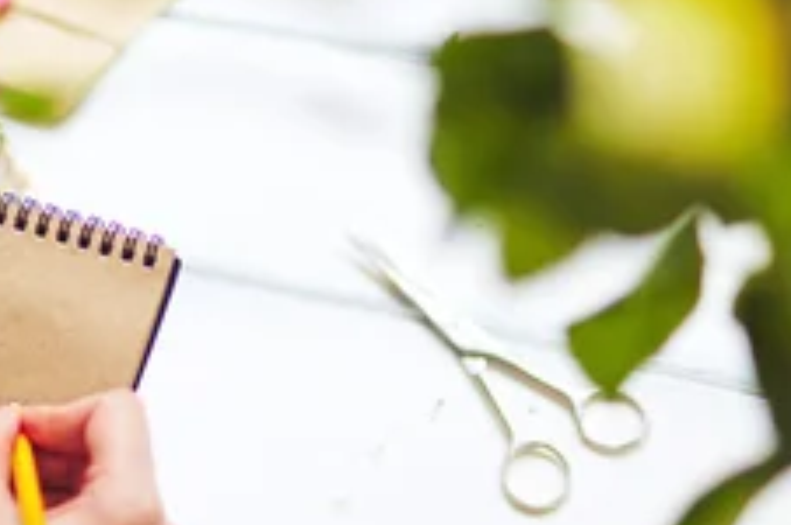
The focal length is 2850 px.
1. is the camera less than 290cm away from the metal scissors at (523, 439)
yes
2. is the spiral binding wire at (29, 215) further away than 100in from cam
no
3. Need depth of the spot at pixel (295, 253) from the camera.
138cm
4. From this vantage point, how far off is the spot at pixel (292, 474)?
129cm
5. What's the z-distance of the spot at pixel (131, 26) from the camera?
148cm
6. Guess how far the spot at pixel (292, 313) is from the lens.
135cm
